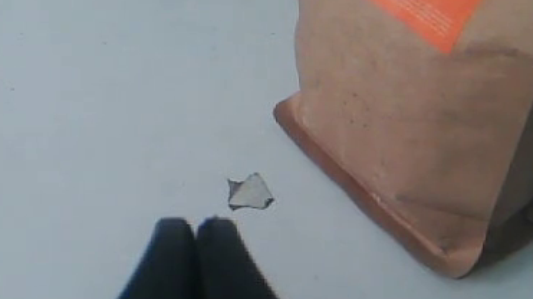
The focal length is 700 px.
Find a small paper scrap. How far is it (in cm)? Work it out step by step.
Pixel: (252, 191)
Opposite edges: (228, 192), (268, 190)
Apparent size = √((268 − 228)² + (192 − 190)²) = 40 px
Real size ≈ 1.8 cm
Distance = focal length × real size ÷ apparent size = 700 × 1.8 ÷ 40 = 31.5 cm
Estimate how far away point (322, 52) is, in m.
0.30
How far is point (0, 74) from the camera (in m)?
0.40
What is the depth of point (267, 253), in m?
0.29
